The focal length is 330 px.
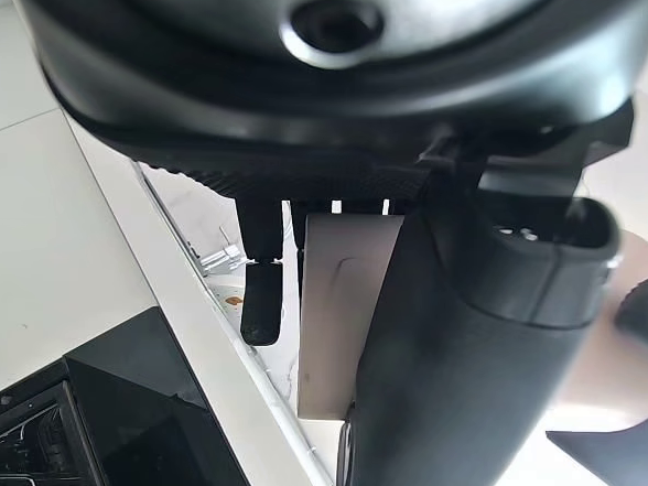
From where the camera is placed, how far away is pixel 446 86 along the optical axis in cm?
4.7

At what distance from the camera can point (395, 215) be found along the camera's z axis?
0.105 metres

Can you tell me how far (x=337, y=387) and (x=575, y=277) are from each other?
0.069 m

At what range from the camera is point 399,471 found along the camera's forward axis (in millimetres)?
72

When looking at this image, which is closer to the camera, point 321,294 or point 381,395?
point 381,395

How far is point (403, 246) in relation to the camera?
0.065 m

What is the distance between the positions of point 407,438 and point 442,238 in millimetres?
45

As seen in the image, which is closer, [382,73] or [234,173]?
[382,73]

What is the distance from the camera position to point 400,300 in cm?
6.6

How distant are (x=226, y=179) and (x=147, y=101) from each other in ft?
0.095

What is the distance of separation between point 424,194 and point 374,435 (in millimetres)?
57

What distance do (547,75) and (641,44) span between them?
1.4cm

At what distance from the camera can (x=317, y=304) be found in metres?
0.097

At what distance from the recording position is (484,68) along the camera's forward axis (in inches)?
1.78

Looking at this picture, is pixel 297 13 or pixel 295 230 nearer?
pixel 297 13

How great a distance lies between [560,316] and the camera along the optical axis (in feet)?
0.160

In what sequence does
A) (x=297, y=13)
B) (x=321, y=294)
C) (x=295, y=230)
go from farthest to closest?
(x=295, y=230)
(x=321, y=294)
(x=297, y=13)

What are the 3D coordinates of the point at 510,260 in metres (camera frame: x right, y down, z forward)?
(0.027, 0.003, 0.047)

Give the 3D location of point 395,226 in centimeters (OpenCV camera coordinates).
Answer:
(2.2, -0.5, 10.1)

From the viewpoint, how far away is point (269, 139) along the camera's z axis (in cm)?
5.5

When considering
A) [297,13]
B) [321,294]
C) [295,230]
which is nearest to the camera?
[297,13]

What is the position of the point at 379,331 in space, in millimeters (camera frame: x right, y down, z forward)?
(13, 20, 74)
